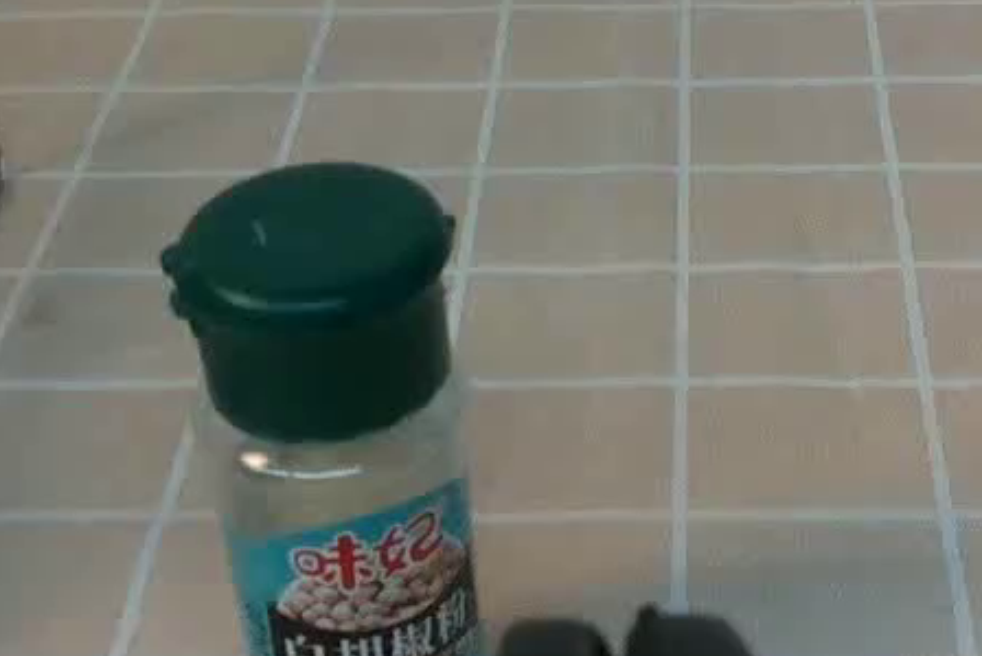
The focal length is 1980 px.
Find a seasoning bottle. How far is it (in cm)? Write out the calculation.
Location: (336, 479)
Edge pixels: (223, 495), (465, 476)
Size in the image = sqrt((465 - 223)**2 + (495 - 476)**2) = 243 px
True size ~ 3.6 cm
Distance from the camera = focal length * true size / size in the image = 1980 * 3.6 / 243 = 29.3 cm
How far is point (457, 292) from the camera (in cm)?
43.7
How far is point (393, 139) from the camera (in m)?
0.487
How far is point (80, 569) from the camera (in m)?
0.372
